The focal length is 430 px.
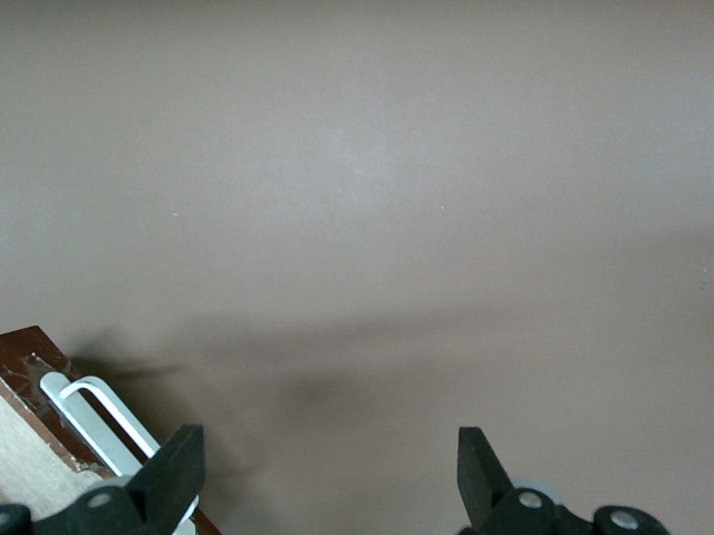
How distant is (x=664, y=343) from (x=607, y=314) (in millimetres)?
88

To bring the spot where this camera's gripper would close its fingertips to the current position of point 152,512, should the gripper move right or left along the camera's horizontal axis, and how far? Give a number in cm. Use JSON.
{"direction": "left", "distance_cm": 4.1}

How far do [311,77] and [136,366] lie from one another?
0.43 metres

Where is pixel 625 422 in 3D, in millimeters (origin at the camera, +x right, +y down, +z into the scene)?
(359, 202, 581)

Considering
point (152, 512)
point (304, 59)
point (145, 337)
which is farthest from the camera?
point (145, 337)

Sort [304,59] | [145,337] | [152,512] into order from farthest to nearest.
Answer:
[145,337], [304,59], [152,512]

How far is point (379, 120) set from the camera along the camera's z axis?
52.4 centimetres

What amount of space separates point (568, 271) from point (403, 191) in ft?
0.77

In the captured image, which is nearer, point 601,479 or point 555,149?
point 555,149

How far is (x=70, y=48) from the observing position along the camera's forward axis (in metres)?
0.51

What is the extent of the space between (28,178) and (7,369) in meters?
0.27

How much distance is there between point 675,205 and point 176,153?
62.5cm

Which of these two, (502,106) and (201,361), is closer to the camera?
(502,106)

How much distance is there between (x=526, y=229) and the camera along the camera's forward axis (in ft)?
1.78

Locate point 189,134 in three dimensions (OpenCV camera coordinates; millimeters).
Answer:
(-208, -170, 523)

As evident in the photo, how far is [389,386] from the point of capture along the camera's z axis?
22.45 inches

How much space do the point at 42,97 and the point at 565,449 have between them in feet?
2.63

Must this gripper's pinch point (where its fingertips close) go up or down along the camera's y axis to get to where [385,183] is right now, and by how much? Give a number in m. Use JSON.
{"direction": "up", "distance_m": 0.164}

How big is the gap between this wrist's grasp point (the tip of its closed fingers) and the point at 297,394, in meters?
0.43

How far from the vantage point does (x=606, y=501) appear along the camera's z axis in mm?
596

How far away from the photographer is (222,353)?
1.842ft

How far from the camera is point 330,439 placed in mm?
579

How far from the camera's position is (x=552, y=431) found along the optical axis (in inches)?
22.90

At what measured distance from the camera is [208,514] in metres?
0.59

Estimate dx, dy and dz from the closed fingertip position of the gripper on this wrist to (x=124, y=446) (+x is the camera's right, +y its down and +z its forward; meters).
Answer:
(-0.209, 0.110, 0.240)

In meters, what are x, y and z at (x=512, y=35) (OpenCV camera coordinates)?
(0.182, -0.285, 0.513)
